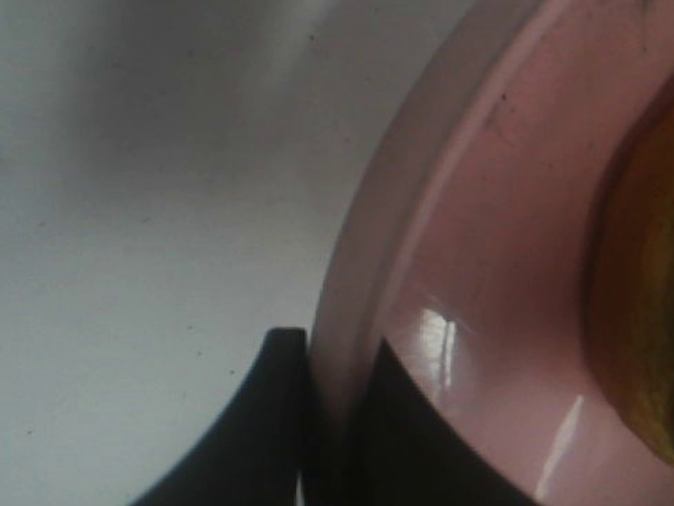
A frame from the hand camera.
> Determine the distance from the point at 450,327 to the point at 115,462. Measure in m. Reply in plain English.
That's roughly 0.145m.
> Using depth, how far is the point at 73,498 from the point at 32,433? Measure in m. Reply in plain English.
Looks like 0.029m.
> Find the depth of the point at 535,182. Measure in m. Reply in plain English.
Estimated at 0.117m.
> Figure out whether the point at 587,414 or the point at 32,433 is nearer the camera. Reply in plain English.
The closer one is the point at 587,414.
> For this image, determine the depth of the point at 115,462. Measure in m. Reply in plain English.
Its depth is about 0.221m.
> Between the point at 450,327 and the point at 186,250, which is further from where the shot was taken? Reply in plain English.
The point at 186,250 is the farther one.
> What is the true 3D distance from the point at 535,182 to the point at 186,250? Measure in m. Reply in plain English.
About 0.118m, straight-line.
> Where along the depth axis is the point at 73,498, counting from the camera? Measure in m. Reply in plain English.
0.218m.
